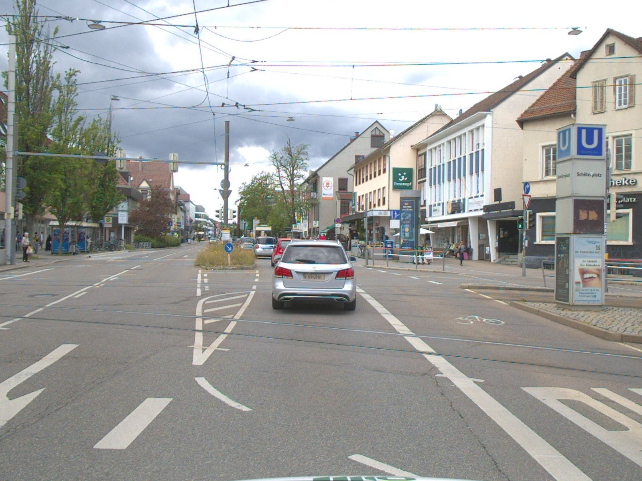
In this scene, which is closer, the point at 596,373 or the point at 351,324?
the point at 596,373

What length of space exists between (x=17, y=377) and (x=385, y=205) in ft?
187

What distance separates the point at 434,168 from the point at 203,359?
5055 centimetres

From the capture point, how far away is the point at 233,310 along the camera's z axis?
46.7ft

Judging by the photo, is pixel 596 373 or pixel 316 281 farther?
pixel 316 281

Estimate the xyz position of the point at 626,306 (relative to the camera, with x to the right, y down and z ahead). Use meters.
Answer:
(7.54, 1.55, 15.90)

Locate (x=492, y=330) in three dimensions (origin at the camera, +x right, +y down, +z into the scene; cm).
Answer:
(311, 155, 1171)

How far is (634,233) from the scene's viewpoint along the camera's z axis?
33.9m

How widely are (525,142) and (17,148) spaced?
1154 inches

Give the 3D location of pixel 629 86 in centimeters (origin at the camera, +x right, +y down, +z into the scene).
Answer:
(1647, -783, 3427)

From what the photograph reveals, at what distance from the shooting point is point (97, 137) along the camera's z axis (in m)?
63.4

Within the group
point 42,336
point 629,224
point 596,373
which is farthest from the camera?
point 629,224

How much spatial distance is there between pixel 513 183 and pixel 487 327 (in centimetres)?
3549

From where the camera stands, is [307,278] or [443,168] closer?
[307,278]

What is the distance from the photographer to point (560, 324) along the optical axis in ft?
41.1

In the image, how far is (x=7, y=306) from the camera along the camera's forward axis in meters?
15.1

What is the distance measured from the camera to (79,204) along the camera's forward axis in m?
51.7

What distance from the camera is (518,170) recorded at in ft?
149

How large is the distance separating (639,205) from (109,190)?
47557 mm

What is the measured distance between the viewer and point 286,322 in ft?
40.2

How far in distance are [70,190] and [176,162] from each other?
18.1m

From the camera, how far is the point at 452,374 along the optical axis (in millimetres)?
7691

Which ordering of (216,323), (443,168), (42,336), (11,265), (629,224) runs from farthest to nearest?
(443,168) > (11,265) > (629,224) > (216,323) > (42,336)
